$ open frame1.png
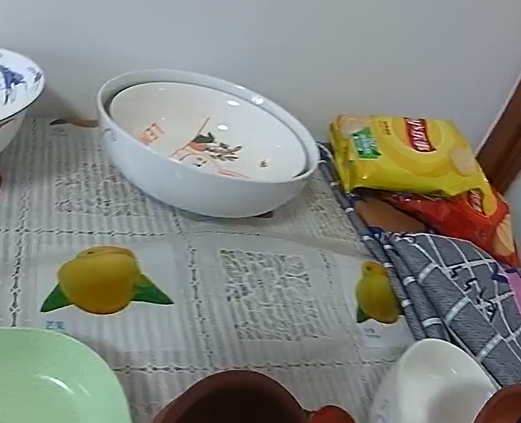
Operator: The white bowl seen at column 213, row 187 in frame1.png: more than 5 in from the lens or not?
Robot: Yes
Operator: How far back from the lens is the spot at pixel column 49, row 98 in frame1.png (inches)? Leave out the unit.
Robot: 16.2
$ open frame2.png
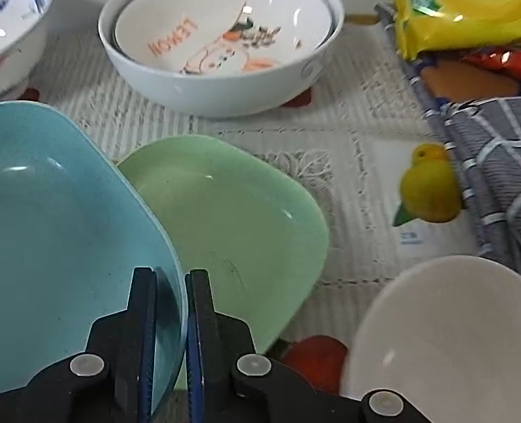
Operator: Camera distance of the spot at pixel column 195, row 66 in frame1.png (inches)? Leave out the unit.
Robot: 18.1
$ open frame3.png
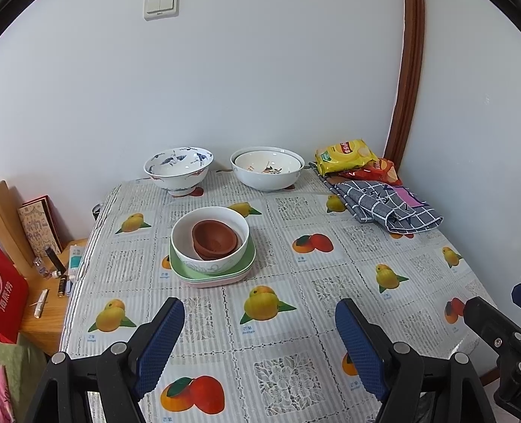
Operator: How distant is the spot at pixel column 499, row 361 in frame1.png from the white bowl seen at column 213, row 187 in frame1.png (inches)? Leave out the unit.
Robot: 10.2
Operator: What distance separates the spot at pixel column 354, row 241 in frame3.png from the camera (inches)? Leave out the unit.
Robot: 18.1
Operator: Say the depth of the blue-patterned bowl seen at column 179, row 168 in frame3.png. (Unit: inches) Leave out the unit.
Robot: 24.4
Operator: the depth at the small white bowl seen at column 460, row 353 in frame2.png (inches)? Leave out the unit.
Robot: 8.7
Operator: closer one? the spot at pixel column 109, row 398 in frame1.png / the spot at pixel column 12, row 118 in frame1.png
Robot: spot at pixel column 109, row 398 in frame1.png
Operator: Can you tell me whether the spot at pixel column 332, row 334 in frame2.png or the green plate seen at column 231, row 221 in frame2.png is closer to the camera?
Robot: spot at pixel column 332, row 334 in frame2.png
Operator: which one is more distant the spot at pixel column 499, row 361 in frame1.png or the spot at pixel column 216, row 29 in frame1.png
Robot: spot at pixel column 216, row 29 in frame1.png
